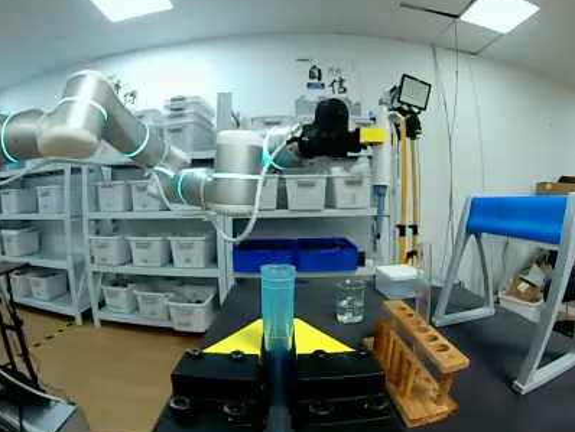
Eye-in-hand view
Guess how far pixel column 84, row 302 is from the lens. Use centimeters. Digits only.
218.9
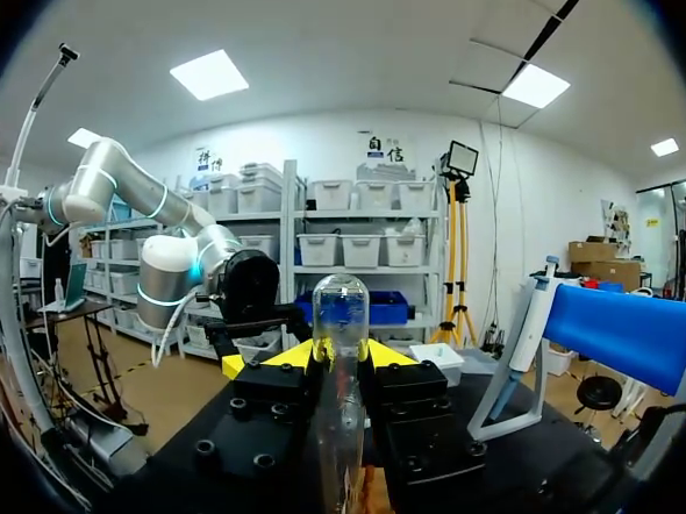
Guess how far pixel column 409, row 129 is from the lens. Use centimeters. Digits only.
229.7
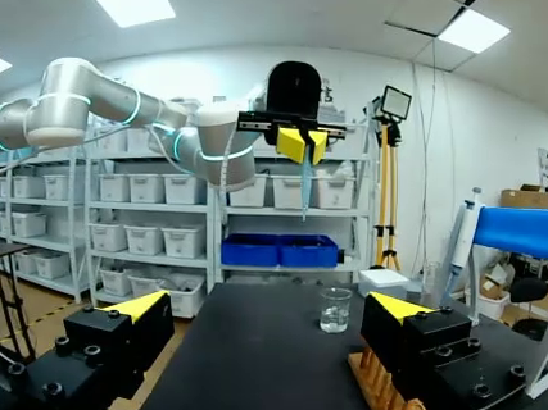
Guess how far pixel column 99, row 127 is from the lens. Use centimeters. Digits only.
194.5
